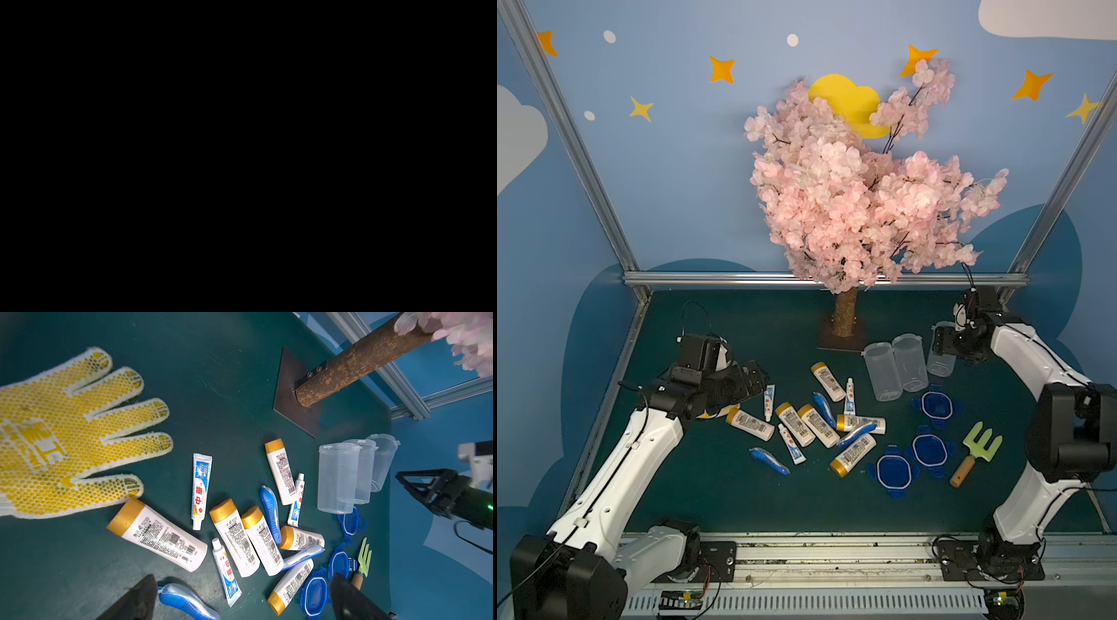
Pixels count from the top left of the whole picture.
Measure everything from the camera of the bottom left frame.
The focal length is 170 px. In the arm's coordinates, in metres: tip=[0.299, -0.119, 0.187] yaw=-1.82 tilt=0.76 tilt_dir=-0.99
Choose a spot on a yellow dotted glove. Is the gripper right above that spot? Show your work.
Yellow dotted glove: at (67, 440)
Spot straight below the gripper: (177, 528)
Error right in the picture ≈ -0.114 m
Error up in the picture ≈ 0.098 m
Picture right, in the arm's axes = (cos(yaw), sin(yaw)) = (cos(-1.82), sin(-1.82)) = (-0.247, -0.969)
Picture up, in the arm's axes = (-sin(yaw), cos(yaw)) = (0.969, -0.247)
Move = error right × picture right + error up × picture up = -0.114 × (-0.247, -0.969) + 0.098 × (0.969, -0.247) = (0.123, 0.086) m
New position = tip + move = (0.299, -0.119) + (0.123, 0.086) = (0.422, -0.033) m
Distance to move = √(0.123² + 0.086²) = 0.150 m
Lined up (within 0.02 m)? 0.150 ≥ 0.02, so no
